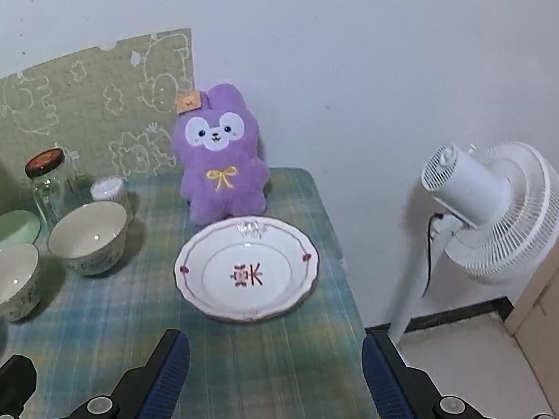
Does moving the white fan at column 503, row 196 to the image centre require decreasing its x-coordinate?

Yes

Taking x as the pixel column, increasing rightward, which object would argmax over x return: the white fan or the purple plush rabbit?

The white fan

